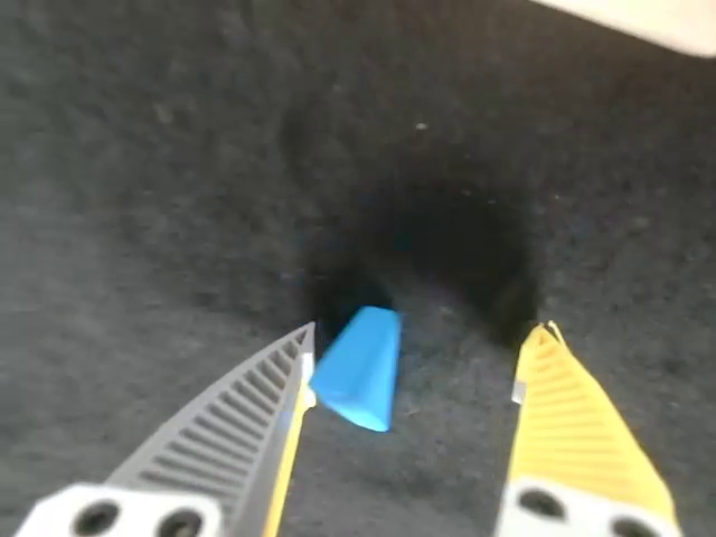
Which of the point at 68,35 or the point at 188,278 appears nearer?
the point at 68,35

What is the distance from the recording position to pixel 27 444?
13.6 centimetres

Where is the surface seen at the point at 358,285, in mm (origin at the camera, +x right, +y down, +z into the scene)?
(3, 5, 115)

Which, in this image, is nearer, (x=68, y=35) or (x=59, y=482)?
(x=68, y=35)

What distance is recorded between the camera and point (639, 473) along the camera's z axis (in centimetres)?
8.1

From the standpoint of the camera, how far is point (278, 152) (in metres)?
0.102

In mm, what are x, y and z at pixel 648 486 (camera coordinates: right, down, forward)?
(47, 35, 79)

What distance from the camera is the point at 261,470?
8.5 centimetres

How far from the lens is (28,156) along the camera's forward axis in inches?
4.07

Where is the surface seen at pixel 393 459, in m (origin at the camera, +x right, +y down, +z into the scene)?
(0.013, 0.053, 0.137)

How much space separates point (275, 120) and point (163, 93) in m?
0.022

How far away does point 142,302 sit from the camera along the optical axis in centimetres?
11.8

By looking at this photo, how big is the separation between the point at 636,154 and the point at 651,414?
6.9 centimetres

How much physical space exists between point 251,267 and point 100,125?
41 millimetres

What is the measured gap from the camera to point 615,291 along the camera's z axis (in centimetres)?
11.5

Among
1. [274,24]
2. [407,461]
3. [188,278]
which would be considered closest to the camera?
[274,24]

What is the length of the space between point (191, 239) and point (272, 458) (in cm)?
4.9

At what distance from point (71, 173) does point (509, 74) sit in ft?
0.292

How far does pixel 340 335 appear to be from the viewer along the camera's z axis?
0.395ft

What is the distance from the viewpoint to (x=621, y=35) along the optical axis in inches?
3.66

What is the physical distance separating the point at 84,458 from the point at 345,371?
0.085 metres

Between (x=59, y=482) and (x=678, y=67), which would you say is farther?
(x=59, y=482)

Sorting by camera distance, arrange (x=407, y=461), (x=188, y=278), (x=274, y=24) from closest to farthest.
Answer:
(x=274, y=24)
(x=188, y=278)
(x=407, y=461)
